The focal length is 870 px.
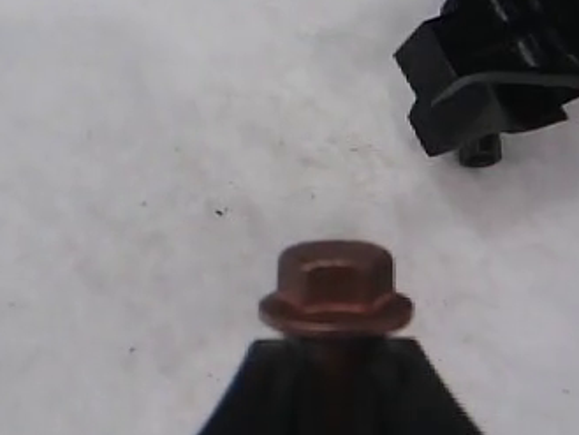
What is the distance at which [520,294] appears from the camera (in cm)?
35.6

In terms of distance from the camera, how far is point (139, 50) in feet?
1.19

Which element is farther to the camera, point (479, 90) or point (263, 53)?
point (263, 53)

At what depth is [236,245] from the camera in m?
0.34

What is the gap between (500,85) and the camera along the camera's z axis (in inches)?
11.64

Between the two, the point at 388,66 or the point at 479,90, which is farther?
the point at 388,66

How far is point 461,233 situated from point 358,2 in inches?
4.52

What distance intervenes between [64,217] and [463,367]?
0.538 ft

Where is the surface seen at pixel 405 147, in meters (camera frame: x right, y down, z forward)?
(0.050, -0.030, 0.368)

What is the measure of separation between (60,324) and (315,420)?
0.23 meters

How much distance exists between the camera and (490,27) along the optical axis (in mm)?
287

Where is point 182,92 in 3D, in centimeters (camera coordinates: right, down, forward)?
(-4.4, -5.2, 35.8)

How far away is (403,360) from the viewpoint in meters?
0.11

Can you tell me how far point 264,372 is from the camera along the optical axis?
0.344 ft

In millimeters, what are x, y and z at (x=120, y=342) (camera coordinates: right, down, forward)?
(-61, 45, 322)

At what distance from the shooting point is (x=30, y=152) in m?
0.34

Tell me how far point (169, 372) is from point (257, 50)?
0.459 feet

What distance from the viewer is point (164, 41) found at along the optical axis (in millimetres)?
364

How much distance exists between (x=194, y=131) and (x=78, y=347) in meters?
0.10
